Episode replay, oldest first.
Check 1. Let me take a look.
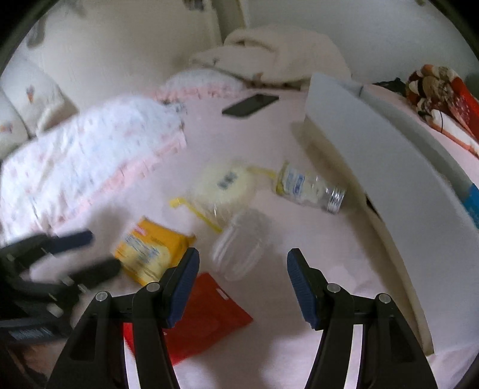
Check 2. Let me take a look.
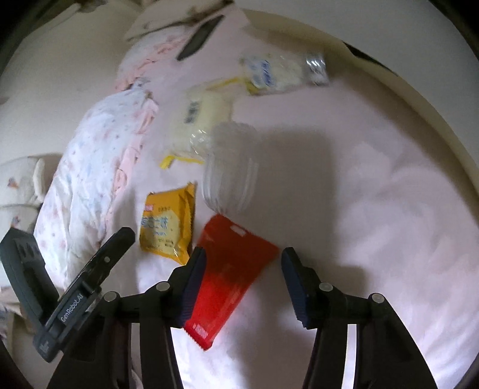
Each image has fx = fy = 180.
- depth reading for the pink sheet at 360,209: 9.8 cm
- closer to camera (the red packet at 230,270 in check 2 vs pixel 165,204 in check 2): the red packet at 230,270 in check 2
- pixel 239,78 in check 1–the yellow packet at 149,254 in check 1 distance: 63.4 cm
